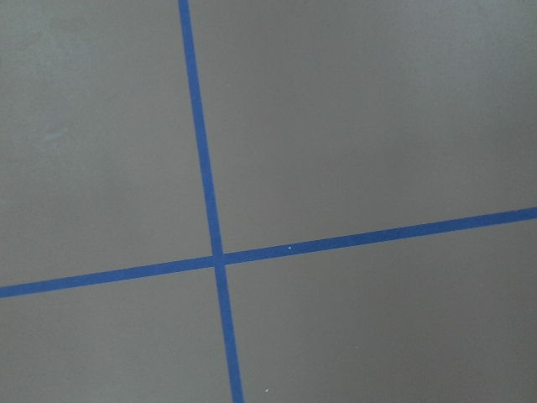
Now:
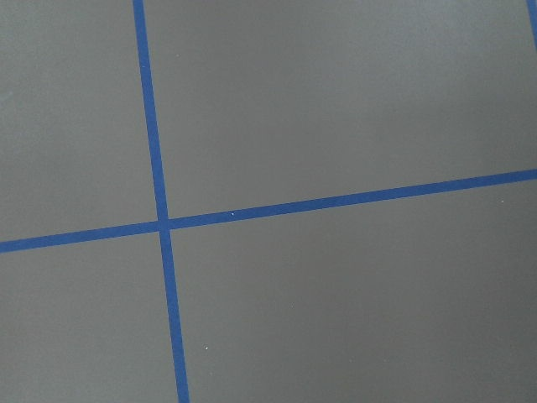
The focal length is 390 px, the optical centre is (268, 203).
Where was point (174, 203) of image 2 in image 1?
[229, 237]
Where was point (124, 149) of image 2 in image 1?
[177, 182]
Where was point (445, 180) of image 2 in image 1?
[523, 207]
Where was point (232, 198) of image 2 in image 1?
[289, 231]
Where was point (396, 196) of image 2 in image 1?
[468, 226]
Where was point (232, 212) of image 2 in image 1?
[289, 246]
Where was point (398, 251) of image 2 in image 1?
[471, 286]
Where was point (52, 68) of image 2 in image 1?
[105, 103]
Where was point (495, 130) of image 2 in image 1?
out of view
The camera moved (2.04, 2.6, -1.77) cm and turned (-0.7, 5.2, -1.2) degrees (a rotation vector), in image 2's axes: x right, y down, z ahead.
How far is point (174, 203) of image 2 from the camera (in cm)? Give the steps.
In image 1: (229, 237)
Lens distortion: small
Without the rotation = (229, 237) rotated by (0.7, -5.2, 1.2) degrees = (192, 231)
Shift in y = 231 - 203 = 28 px
Pixels from centre = 231 - 203 = 28 px
Depth = (focal length * move down - pixels from centre * move ahead) / shift = (390 * 2.6 - 28 * (-1.77)) / 28 = (1014 - (-49.56)) / 28 = 1063.56 / 28 = 38.0 cm
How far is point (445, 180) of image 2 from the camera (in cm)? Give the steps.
In image 1: (523, 207)
Lens distortion: small
Without the rotation = (523, 207) rotated by (0.7, -5.2, 1.2) degrees = (475, 207)
Shift in x = 475 - 445 = 30 px
Pixels from centre = 475 - 268 = 207 px
Depth = (focal length * move right - pixels from centre * move ahead) / shift = (390 * 2.04 - 207 * (-1.77)) / 30 = (795.6 - (-366.39)) / 30 = 1161.99 / 30 = 38.7 cm
